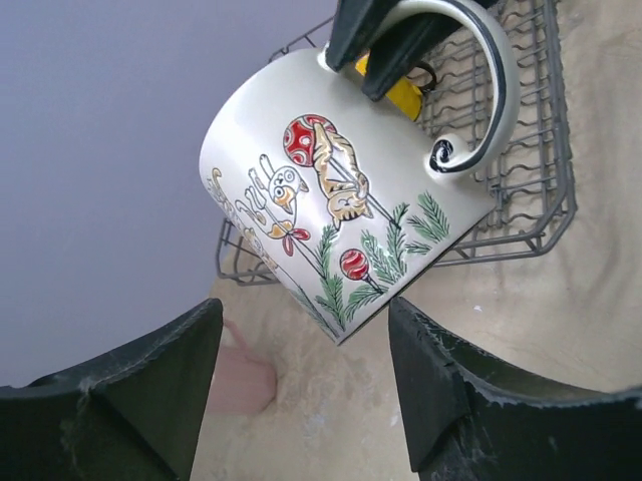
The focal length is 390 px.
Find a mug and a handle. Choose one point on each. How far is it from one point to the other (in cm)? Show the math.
Mug: pixel (348, 200), depth ≈ 14.9 cm
Handle: pixel (451, 160), depth ≈ 15.0 cm
Offset across the image ≈ 4.3 cm
Depth offset = 15.0 − 14.9 = 0.1 cm
Distance = √(offset across the image² + depth offset²) = √(4.3² + 0.1²) = 4.3 cm
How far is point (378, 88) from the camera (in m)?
0.155
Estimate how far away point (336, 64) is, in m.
0.150
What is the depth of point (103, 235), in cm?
59.6
